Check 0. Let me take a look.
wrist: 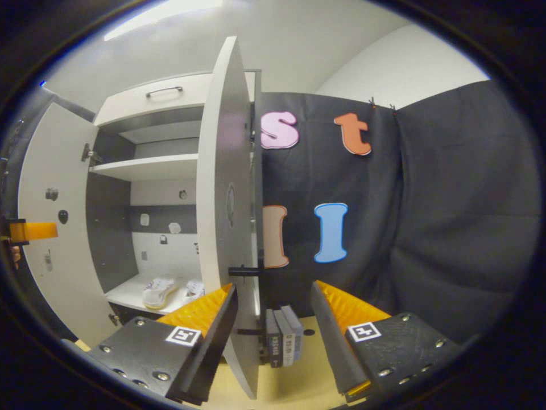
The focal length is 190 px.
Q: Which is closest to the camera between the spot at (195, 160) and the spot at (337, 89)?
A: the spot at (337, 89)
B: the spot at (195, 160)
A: B: the spot at (195, 160)
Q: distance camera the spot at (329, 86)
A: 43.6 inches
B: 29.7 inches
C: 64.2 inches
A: C: 64.2 inches
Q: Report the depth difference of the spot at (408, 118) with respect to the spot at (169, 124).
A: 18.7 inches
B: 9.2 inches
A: B: 9.2 inches
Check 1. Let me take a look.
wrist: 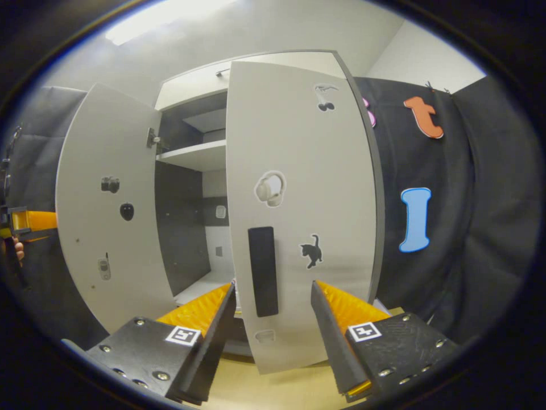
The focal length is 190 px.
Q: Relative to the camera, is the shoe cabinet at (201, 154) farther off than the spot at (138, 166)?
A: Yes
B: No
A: A: Yes
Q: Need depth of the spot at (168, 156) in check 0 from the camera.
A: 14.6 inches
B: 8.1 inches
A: A: 14.6 inches
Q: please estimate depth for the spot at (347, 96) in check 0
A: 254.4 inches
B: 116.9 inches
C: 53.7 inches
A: C: 53.7 inches
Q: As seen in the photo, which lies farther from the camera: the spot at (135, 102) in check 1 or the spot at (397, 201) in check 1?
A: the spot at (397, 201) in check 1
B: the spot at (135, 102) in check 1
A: A: the spot at (397, 201) in check 1
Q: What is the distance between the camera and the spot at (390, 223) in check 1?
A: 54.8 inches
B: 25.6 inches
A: B: 25.6 inches
